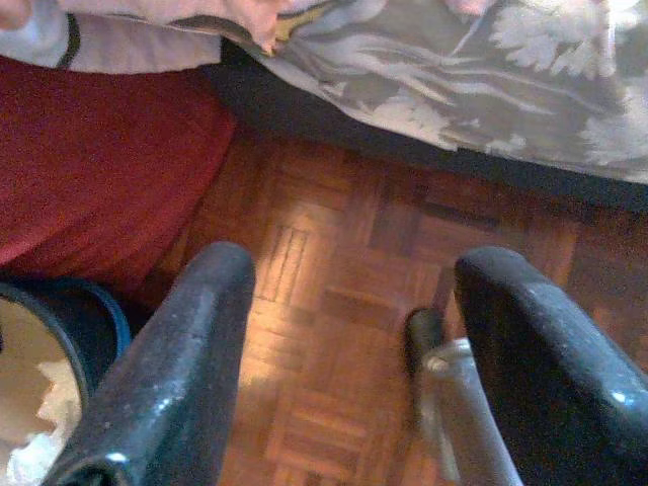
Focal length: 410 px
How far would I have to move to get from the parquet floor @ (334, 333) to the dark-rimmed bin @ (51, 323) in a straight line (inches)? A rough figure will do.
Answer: 15 in or so.
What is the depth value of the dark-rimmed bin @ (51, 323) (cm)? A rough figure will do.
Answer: 41 cm.
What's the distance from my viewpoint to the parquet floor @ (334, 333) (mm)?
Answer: I'd say 662 mm.
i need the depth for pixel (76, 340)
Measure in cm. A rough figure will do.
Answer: About 41 cm.
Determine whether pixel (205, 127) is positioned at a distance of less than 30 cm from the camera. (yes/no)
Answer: no
